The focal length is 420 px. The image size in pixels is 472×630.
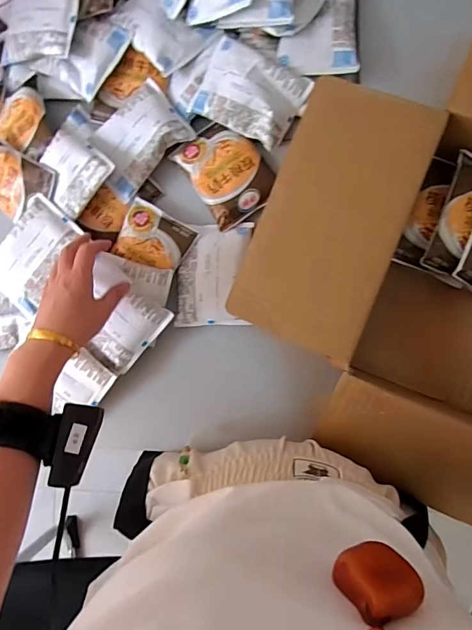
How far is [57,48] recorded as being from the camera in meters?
0.510

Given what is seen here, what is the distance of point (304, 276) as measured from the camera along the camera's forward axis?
41.1 cm

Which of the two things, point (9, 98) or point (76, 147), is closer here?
point (76, 147)

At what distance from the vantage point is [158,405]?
540 mm

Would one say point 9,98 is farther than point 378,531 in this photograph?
Yes

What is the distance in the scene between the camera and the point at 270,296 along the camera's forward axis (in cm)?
41.4

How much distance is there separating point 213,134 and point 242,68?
0.080 m

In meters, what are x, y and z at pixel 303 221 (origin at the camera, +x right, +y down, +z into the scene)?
(0.066, -0.092, 0.410)

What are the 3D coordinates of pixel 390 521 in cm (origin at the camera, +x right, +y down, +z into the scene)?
(11.1, 14.8, 30.1)

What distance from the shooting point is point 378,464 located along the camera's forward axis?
45.7 centimetres

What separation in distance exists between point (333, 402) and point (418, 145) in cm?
26.5

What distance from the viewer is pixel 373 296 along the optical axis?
15.72 inches

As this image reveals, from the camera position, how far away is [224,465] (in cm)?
39.0

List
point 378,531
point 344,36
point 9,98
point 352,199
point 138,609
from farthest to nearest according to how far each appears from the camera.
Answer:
point 9,98
point 344,36
point 352,199
point 378,531
point 138,609

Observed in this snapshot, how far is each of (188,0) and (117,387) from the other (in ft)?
1.577

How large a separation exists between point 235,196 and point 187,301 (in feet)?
0.464

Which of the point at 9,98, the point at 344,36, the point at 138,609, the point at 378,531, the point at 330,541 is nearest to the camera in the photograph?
the point at 138,609

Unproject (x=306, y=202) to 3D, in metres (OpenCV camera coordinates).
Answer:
(0.069, -0.110, 0.410)

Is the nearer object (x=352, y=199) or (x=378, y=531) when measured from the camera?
(x=378, y=531)

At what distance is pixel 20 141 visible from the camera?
0.546m

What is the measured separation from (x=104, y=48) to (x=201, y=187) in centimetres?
20.8

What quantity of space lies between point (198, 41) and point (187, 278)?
29.2cm

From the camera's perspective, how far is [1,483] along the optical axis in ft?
1.090
